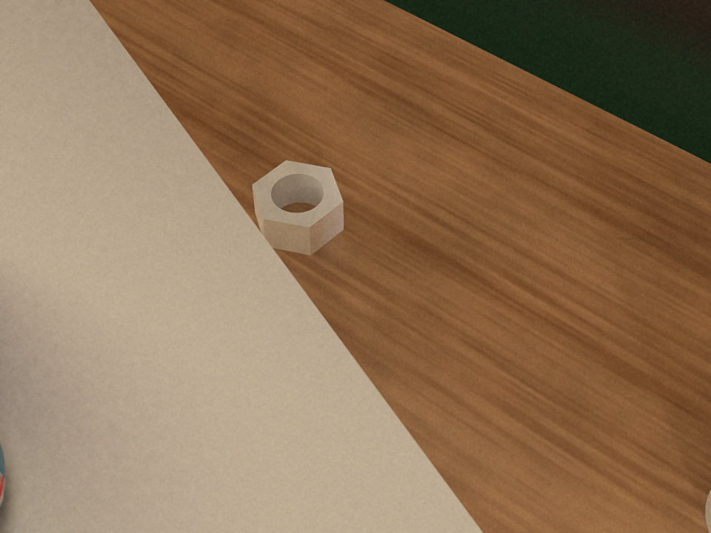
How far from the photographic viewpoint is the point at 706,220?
575 mm

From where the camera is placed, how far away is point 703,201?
0.58m

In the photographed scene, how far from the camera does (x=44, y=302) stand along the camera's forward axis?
32.0cm

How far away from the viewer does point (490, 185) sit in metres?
0.59

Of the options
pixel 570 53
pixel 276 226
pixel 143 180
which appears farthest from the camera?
pixel 570 53

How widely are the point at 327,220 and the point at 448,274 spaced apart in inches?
2.43

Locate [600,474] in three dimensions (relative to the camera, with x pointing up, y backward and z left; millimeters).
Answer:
(-86, -489, -100)

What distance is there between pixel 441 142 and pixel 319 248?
0.09 meters

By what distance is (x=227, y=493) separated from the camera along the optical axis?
0.28 metres

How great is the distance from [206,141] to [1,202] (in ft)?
0.89

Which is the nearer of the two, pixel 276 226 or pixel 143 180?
pixel 143 180

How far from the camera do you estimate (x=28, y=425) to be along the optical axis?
296 millimetres

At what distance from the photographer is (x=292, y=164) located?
1.876 feet

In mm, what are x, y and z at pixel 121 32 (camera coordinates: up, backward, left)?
(130, -664, 130)

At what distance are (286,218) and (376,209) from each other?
5.2cm

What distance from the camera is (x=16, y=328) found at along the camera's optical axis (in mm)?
315

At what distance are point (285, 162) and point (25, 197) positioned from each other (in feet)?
0.78

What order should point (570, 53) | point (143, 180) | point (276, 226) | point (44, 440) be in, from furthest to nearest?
1. point (570, 53)
2. point (276, 226)
3. point (143, 180)
4. point (44, 440)

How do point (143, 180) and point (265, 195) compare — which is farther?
point (265, 195)

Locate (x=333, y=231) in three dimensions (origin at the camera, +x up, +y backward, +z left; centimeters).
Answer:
(1.7, -56.6, 1.0)

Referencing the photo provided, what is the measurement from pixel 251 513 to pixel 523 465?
0.23 meters

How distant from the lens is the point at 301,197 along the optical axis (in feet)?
1.91
